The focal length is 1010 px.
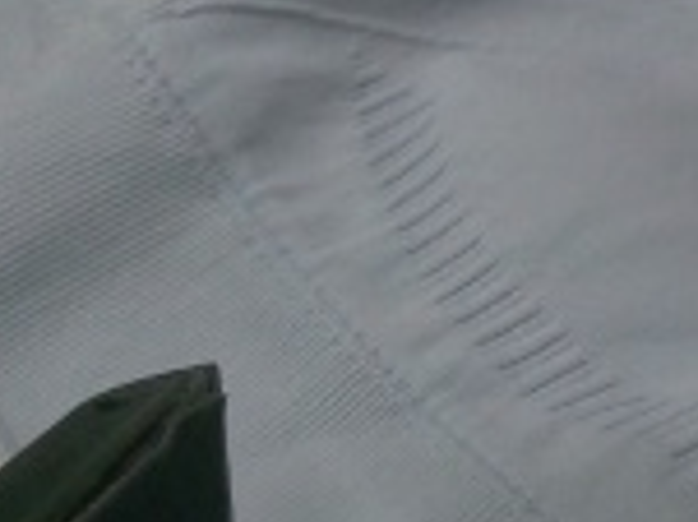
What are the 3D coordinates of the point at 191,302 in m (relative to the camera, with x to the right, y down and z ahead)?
(-0.026, 0.008, 0.184)

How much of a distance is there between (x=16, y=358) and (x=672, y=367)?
11.2 centimetres

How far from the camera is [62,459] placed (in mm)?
80

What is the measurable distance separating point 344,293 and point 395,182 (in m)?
0.028

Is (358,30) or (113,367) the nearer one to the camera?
(113,367)

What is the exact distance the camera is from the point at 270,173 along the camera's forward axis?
7.81 inches

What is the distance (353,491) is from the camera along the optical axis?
0.154 meters

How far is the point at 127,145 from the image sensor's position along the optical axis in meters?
0.196

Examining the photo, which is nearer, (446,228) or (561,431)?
(561,431)

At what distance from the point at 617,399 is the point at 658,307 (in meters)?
0.023

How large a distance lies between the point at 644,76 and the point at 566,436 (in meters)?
0.101

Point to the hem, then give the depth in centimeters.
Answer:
(335, 408), 16.6 centimeters

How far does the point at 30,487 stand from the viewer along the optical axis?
0.076 meters

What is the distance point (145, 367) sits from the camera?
6.99 inches

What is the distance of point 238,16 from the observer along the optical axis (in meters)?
0.211

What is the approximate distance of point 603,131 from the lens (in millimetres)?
204

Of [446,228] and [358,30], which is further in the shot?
[358,30]

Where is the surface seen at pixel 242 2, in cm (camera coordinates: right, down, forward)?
(-1.9, -5.1, 21.3)
